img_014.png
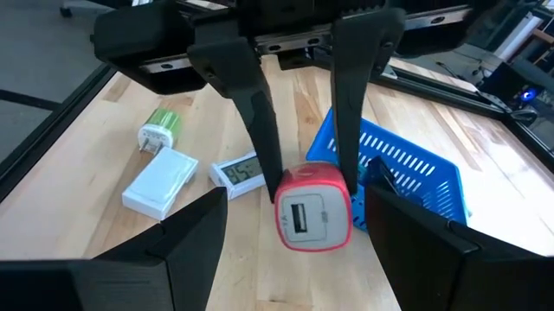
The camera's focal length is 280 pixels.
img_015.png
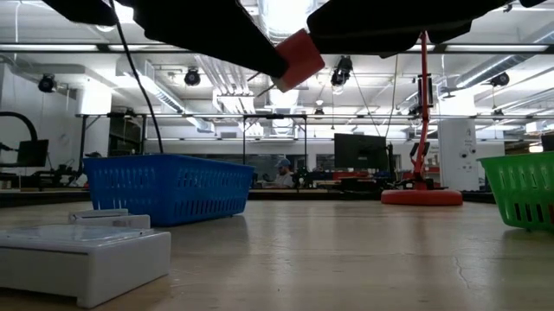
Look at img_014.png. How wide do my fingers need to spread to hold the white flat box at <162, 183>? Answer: 3.3 centimeters.
